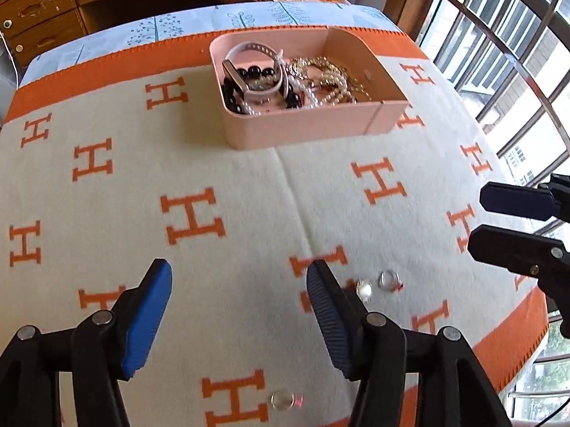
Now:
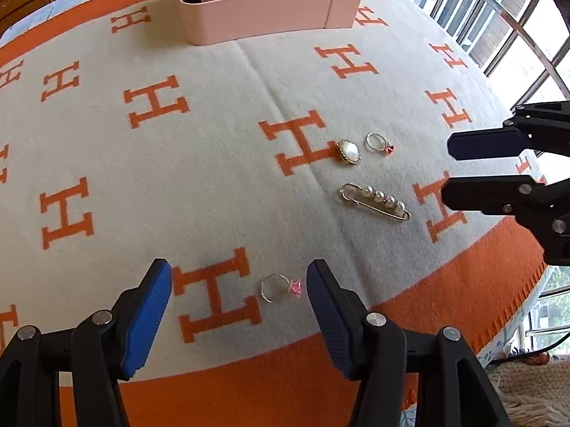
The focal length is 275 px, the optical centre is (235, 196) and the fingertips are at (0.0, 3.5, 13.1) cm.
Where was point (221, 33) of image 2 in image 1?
[261, 140]
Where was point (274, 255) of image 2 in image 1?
[286, 377]
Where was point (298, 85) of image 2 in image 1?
[330, 214]
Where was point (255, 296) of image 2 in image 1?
[266, 403]
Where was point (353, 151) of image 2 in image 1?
[367, 292]
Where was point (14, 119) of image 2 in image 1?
[44, 191]
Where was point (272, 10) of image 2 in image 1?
[315, 121]
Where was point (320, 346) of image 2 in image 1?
out of view
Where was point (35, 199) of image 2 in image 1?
[73, 291]
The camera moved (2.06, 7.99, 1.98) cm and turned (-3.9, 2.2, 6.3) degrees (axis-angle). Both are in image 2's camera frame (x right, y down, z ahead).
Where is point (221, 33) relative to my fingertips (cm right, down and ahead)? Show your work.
Match in image 1: (261, 140)
Lens distortion: too large to triangulate
Estimated depth ~ 21.3 cm
Right of the camera ~ -1.3 cm
Down from the camera ~ -14.5 cm
From the fingertips = (right, down, depth) - fingertips = (-1.3, -14.5, 21.3) - (0.0, 3.5, 13.1) = (-1.3, -18.0, 8.2) cm
Is that point where the fingertips would close? no
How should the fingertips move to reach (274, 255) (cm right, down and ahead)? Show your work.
Match in image 1: (286, 377)
Lens distortion: too large to triangulate
Estimated depth ~ 15.4 cm
Right of the camera = (x - centre x) * depth / focal length = (274 - 235) * 15.4 / 275 = 2.2 cm
Down from the camera = (y - centre y) * depth / focal length = (255 - 196) * 15.4 / 275 = 3.3 cm
From the fingertips = (right, down, depth) - fingertips = (2.2, 3.3, 15.4) - (0.0, 3.5, 13.1) = (2.2, -0.2, 2.3) cm
Is that point where the fingertips would close? no
